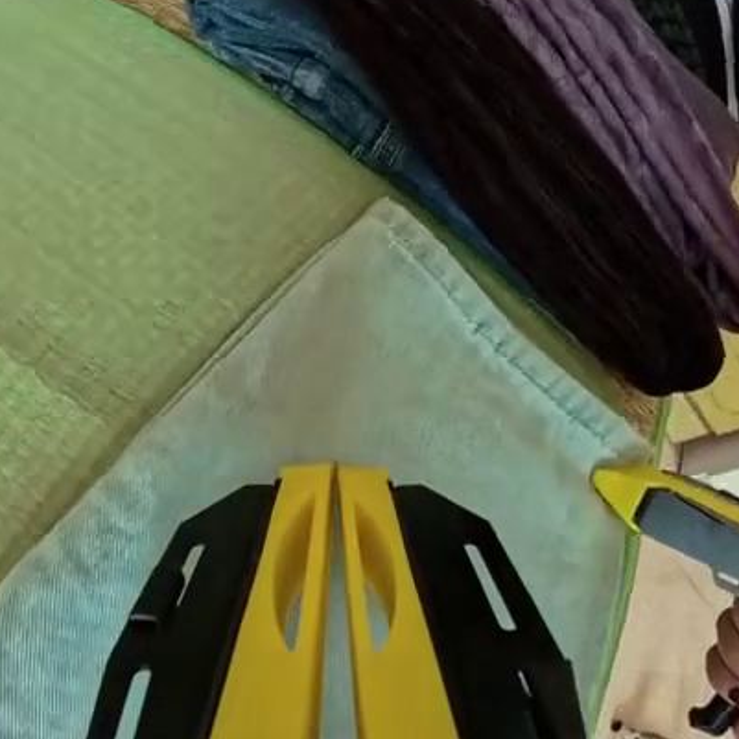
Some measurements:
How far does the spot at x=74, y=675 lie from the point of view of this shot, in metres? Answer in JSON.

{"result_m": 0.171}

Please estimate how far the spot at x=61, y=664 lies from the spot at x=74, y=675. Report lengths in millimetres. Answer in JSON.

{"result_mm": 8}

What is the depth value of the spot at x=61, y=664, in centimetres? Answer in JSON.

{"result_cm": 17.0}

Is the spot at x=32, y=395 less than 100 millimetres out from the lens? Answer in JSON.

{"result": false}

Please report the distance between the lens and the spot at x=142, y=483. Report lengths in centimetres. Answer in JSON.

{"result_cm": 21.6}

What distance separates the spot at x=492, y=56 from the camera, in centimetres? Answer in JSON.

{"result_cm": 29.3}

